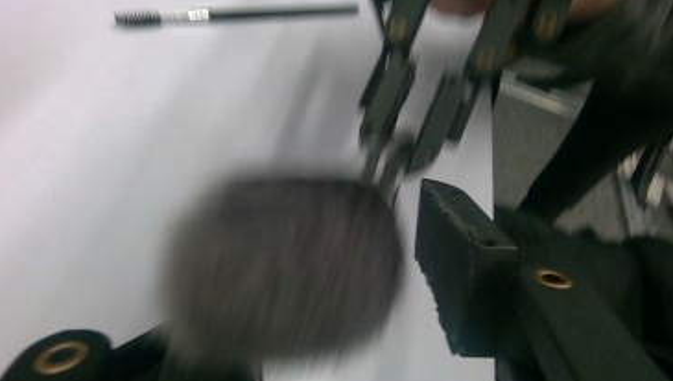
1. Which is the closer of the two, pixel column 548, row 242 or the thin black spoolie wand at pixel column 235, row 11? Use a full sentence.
Between pixel column 548, row 242 and the thin black spoolie wand at pixel column 235, row 11, the lens is nearest to the thin black spoolie wand at pixel column 235, row 11.
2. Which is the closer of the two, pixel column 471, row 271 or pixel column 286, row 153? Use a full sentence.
Between pixel column 471, row 271 and pixel column 286, row 153, the lens is nearest to pixel column 471, row 271.
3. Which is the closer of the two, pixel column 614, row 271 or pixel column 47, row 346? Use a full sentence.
Between pixel column 614, row 271 and pixel column 47, row 346, the lens is nearest to pixel column 47, row 346.
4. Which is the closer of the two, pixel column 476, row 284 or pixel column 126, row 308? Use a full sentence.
Between pixel column 476, row 284 and pixel column 126, row 308, the lens is nearest to pixel column 476, row 284.
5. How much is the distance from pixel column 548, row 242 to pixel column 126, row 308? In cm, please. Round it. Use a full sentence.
Between pixel column 548, row 242 and pixel column 126, row 308, the distance is 32 cm.
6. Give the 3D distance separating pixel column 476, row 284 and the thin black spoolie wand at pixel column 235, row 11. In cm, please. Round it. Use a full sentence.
The Euclidean distance from pixel column 476, row 284 to the thin black spoolie wand at pixel column 235, row 11 measures 26 cm.
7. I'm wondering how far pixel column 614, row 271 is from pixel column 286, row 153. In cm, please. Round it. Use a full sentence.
In the real scene, pixel column 286, row 153 and pixel column 614, row 271 are separated by 30 cm, point to point.
